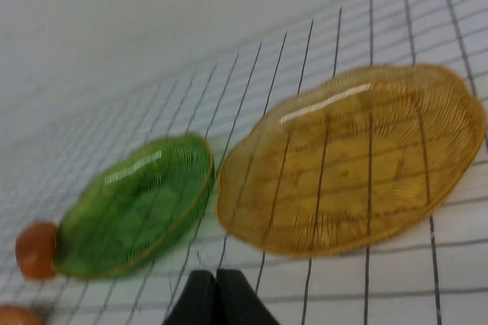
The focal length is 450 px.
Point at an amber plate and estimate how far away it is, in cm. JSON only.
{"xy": [350, 158], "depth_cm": 44.5}
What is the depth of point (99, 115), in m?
0.943
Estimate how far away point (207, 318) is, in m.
0.089
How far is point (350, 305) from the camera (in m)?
0.338
